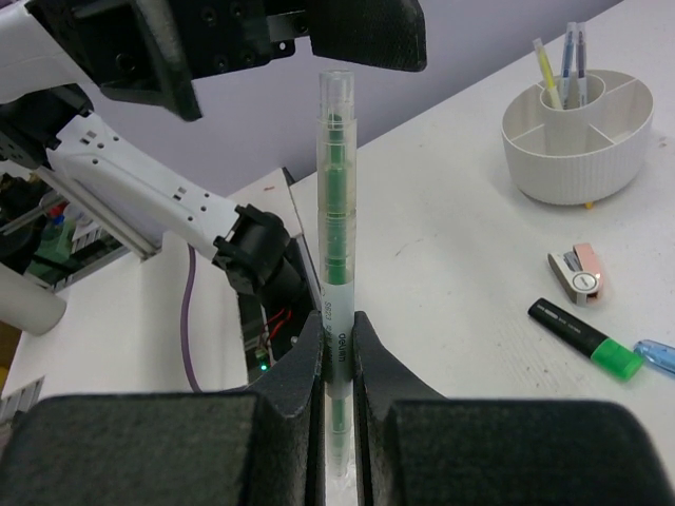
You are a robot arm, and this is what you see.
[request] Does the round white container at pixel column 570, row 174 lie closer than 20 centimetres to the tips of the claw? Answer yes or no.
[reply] no
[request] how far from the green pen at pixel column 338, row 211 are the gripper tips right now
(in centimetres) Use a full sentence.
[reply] The distance from the fingertips to the green pen at pixel column 338, row 211 is 5.8 centimetres.
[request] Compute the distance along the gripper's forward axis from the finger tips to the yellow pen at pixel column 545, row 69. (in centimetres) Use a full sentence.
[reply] Looking down the gripper's axis, the fingertips are behind the yellow pen at pixel column 545, row 69 by 35.9 centimetres.
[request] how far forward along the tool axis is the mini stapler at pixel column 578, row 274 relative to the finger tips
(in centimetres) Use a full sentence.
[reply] Along the tool axis, the mini stapler at pixel column 578, row 274 sits beyond the tool tip by 17.0 centimetres.
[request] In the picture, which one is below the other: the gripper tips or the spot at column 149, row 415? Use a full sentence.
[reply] In the picture, the spot at column 149, row 415 is below the gripper tips.
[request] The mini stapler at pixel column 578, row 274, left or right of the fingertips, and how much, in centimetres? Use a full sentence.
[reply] The left-right offset of the mini stapler at pixel column 578, row 274 with respect to the end effector is 23.4 centimetres right.
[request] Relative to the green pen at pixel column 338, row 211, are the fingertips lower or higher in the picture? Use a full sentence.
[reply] The fingertips are lower in the picture.
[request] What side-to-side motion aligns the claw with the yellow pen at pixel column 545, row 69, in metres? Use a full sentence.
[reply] In the left-right direction, the yellow pen at pixel column 545, row 69 is displaced from the claw by 0.216 metres right.
